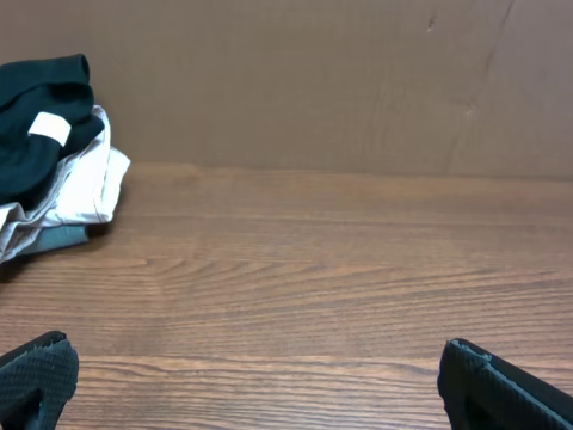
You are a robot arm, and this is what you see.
[INFO] the blue fabric near (56, 238) sideways distance from gripper (mm): left by 201
